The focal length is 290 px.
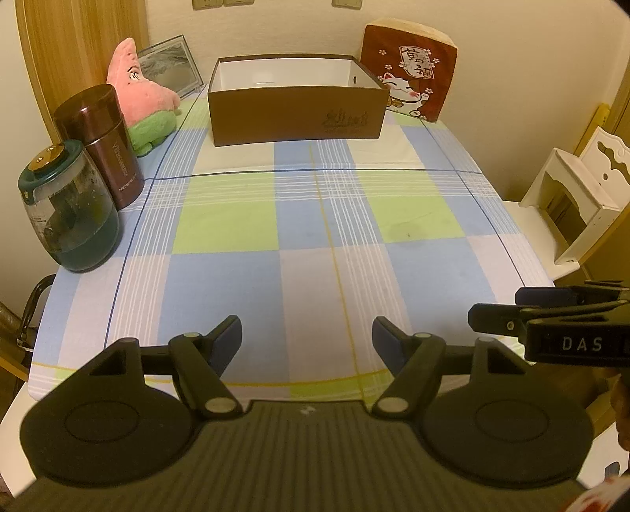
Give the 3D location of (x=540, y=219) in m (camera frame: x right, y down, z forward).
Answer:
(1.034, -0.137, 0.996)

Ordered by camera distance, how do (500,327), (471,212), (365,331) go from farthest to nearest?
1. (471,212)
2. (365,331)
3. (500,327)

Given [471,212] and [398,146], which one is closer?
[471,212]

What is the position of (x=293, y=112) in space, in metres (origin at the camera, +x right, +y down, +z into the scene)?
(-0.026, -0.258, 0.507)

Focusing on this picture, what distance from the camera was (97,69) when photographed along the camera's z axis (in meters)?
0.381

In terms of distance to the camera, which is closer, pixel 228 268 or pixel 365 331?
pixel 365 331

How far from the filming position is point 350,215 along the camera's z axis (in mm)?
442

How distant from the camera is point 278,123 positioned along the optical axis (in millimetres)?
523

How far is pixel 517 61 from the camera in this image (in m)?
0.711

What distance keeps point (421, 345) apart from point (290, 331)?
242 millimetres

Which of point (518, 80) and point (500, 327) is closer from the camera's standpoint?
point (500, 327)

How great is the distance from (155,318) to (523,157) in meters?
1.545

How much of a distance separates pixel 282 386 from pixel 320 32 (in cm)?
86.5

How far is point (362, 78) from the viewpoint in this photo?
61.3cm

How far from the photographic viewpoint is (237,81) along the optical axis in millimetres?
647

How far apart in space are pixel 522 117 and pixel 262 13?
109.5cm

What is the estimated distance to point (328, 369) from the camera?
29.3 cm

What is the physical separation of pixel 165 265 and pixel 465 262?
0.430 metres

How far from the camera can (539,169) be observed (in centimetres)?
115.5

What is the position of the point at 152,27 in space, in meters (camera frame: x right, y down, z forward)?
(-0.441, -0.634, 0.565)

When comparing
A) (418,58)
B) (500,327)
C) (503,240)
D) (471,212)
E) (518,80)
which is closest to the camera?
(500,327)

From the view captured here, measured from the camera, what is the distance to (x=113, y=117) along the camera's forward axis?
0.329 m

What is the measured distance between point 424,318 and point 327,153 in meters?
0.357
